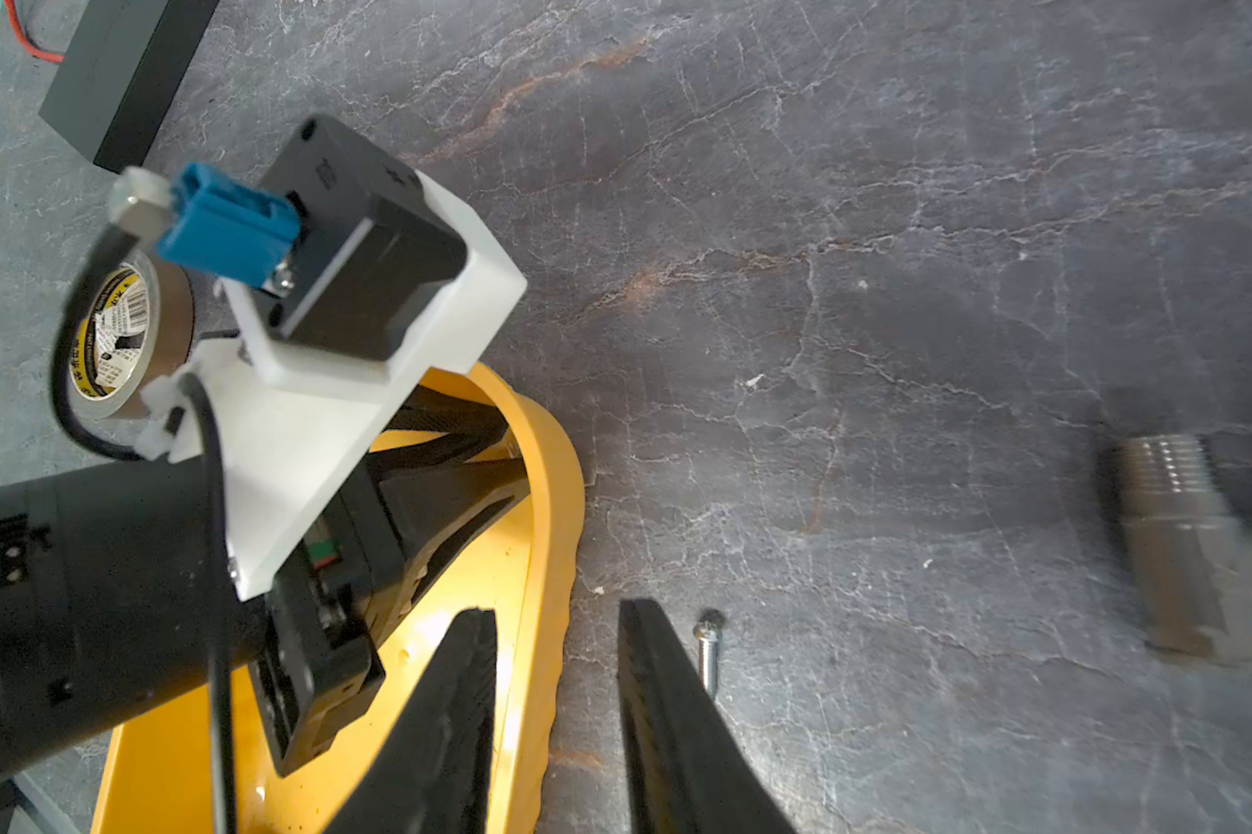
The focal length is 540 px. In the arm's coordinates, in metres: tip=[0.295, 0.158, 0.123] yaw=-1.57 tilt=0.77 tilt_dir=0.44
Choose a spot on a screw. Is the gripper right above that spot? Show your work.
Screw: pixel (710, 623)
Going straight down, the gripper lands at: (680, 558)
Error right in the image ≈ 0.010 m
Error up in the image ≈ -0.020 m
Image right, in the arm's axes = (cos(yaw), sin(yaw)) = (cos(-1.57), sin(-1.57)) = (0.001, -1.000)
Image up, in the arm's axes = (-sin(yaw), cos(yaw)) = (1.000, 0.001)
Move = error right × image right + error up × image up = 0.010 × (0.001, -1.000) + (-0.020) × (1.000, 0.001) = (-0.020, -0.010) m
Goal = tip + move = (0.295, 0.158) + (-0.020, -0.010) = (0.275, 0.148) m
Length of the move = √((-0.020)² + (-0.010)²) = 0.022 m
Lined up (within 0.02 m)? 0.022 ≥ 0.02, so no
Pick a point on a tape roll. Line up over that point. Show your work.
Tape roll: pixel (138, 325)
Going straight down, the gripper lands at: (680, 558)
Error right in the image ≈ -0.326 m
Error up in the image ≈ 0.109 m
Image right, in the arm's axes = (cos(yaw), sin(yaw)) = (cos(-1.57), sin(-1.57)) = (0.001, -1.000)
Image up, in the arm's axes = (-sin(yaw), cos(yaw)) = (1.000, 0.001)
Move = error right × image right + error up × image up = -0.326 × (0.001, -1.000) + 0.109 × (1.000, 0.001) = (0.109, 0.326) m
Goal = tip + move = (0.295, 0.158) + (0.109, 0.326) = (0.404, 0.484) m
Length of the move = √(0.109² + 0.326²) = 0.344 m
Lined up before moving (within 0.02 m)? 0.344 ≥ 0.02, so no
